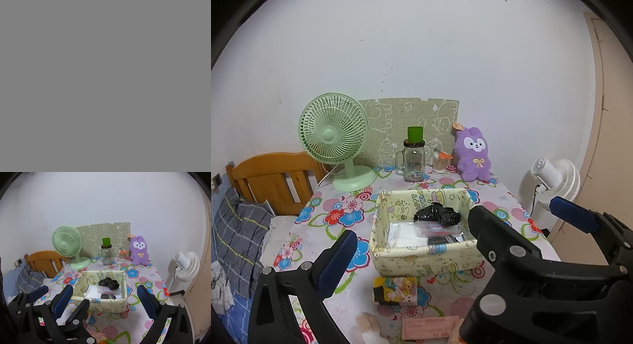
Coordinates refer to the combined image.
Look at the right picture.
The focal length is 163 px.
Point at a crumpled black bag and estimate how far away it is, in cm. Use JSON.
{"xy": [439, 216], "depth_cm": 32.7}
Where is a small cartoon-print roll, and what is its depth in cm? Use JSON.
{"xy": [396, 290], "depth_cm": 22.7}
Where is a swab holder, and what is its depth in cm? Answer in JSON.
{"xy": [439, 163], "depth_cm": 61.5}
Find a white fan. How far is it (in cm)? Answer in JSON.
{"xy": [556, 180], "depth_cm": 59.2}
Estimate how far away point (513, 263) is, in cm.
4.6
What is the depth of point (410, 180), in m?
0.570
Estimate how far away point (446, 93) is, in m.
0.552
